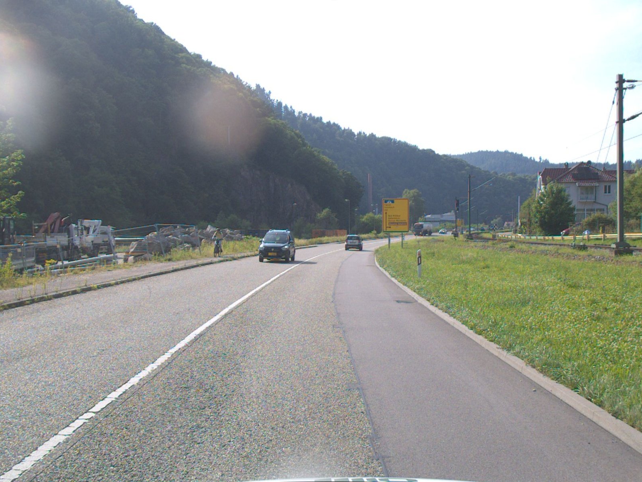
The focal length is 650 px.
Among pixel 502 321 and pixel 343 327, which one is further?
pixel 343 327

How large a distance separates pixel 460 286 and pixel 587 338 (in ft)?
27.8

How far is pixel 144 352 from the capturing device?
8751mm

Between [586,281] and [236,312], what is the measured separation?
9093 mm

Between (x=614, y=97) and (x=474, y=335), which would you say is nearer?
(x=474, y=335)

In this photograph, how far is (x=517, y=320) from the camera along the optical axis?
33.7 feet

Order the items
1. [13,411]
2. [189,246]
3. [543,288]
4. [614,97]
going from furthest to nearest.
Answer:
[189,246] → [614,97] → [543,288] → [13,411]

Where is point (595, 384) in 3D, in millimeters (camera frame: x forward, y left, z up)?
(6334, -2694, -1339)

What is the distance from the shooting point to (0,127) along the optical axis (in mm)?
54731

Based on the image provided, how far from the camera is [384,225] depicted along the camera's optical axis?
60761mm

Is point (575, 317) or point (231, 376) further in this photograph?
point (575, 317)

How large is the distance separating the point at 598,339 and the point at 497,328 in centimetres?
166

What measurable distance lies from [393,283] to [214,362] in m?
14.7

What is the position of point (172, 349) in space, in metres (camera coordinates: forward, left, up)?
(8.96, 2.04, -1.42)

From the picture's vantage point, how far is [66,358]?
8273 millimetres

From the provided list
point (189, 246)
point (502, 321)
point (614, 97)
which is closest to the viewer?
point (502, 321)

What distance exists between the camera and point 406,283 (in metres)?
20.3

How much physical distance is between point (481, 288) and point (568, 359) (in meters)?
8.30

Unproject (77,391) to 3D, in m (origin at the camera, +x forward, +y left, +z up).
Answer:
(6.50, 2.42, -1.42)

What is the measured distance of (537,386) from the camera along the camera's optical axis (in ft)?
22.8

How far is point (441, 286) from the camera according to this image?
17246mm

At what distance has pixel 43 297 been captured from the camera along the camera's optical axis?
48.3 feet

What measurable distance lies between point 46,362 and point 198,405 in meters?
2.80
